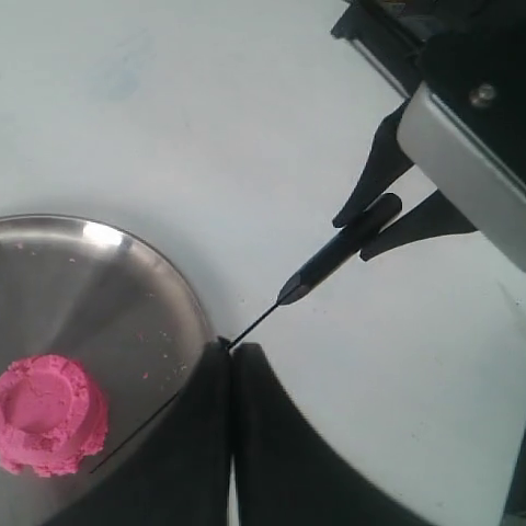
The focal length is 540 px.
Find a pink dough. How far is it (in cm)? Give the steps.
Position in the image: (45, 410)
Endpoints: (37, 356), (54, 474)
Apparent size = √((54 − 37)² + (474 − 356)²) = 119 px
Actual size ≈ 7.6 cm
Distance = focal length × actual size / apparent size = 540 × 7.6 / 119 = 34.5 cm
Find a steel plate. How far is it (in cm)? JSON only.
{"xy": [1, 290], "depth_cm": 41.6}
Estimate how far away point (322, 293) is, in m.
0.46
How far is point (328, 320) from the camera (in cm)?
44.8
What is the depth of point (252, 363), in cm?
10.4
